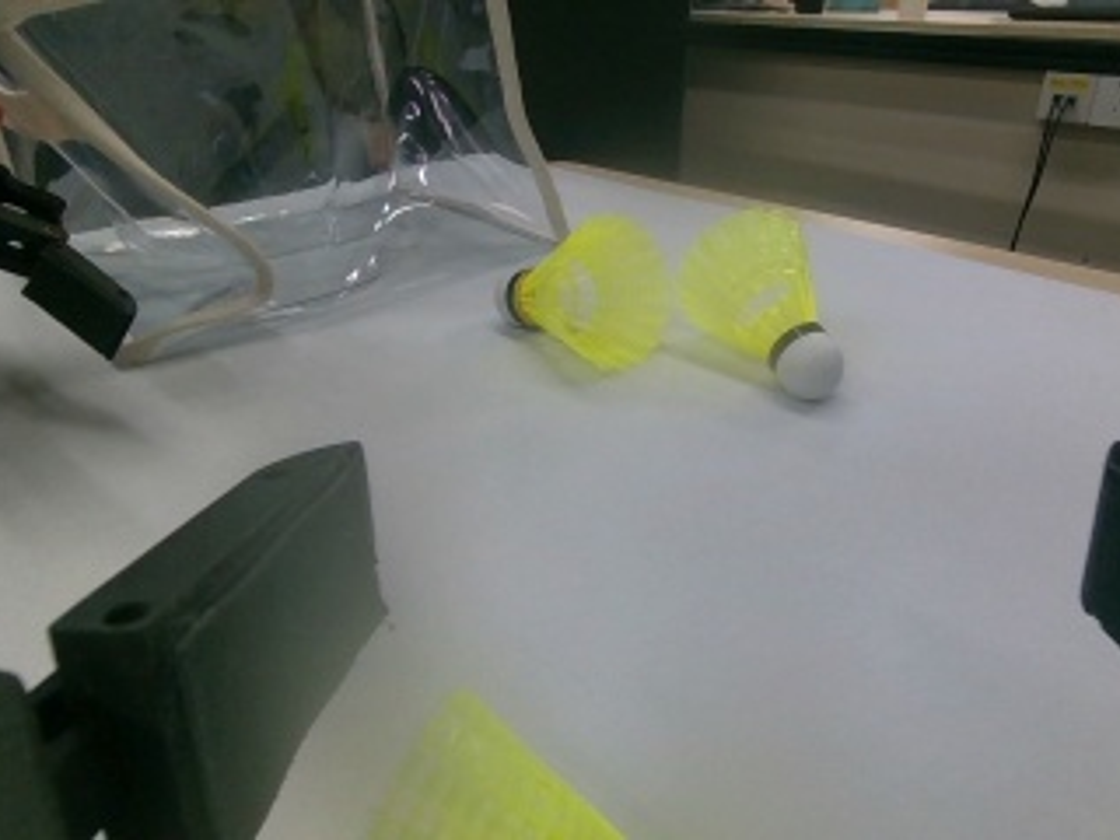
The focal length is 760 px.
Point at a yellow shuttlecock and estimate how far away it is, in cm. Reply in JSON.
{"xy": [747, 288], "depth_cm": 31.1}
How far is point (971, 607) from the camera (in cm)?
20.2
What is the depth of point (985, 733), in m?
0.17
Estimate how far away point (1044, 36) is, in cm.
130.6
